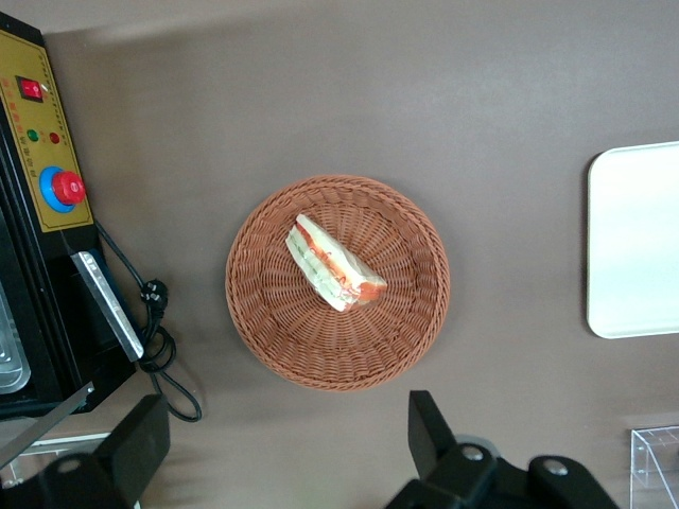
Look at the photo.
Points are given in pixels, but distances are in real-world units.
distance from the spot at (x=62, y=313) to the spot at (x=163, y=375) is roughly 192 millimeters
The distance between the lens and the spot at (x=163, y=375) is 621 millimeters.
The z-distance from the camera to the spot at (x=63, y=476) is 95 millimeters.
